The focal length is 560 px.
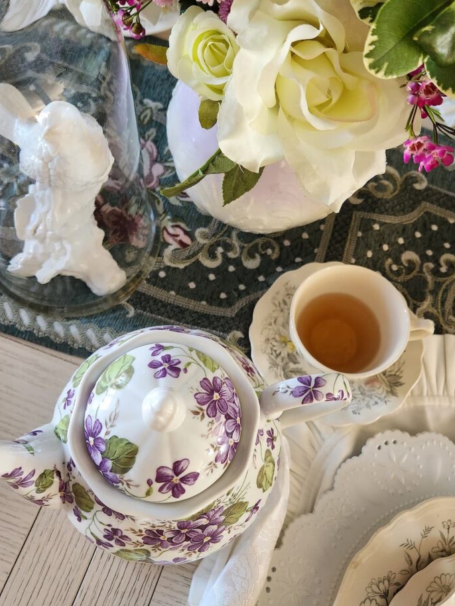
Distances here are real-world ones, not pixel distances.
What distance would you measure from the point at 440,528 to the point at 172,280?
14.6 inches

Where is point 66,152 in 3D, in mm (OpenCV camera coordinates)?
(-131, -123, 452)

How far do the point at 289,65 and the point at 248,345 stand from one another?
0.36m

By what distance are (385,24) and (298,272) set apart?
0.38 m

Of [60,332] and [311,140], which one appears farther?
[60,332]

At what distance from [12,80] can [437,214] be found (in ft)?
1.65

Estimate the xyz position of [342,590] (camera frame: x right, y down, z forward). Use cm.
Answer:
(10, 25, 49)

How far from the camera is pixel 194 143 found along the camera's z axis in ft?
1.61

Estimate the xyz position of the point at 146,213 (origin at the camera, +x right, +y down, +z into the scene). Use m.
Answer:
(-0.09, -0.10, 0.65)

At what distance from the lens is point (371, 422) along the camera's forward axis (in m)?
0.57

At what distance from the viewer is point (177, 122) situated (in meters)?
0.51

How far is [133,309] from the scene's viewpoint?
2.06 ft

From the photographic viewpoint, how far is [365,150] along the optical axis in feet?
1.11

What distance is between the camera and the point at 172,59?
36cm

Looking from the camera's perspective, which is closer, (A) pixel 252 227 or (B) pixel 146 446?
(B) pixel 146 446

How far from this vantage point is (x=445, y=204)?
70 centimetres

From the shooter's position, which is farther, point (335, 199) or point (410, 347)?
point (410, 347)

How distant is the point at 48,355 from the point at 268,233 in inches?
11.3

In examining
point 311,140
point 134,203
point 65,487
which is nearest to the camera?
point 311,140

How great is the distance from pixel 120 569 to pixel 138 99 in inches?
21.3

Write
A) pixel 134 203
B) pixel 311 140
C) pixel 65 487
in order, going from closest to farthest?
pixel 311 140
pixel 65 487
pixel 134 203

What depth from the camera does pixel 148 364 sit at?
1.25 ft

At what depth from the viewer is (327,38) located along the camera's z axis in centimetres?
32
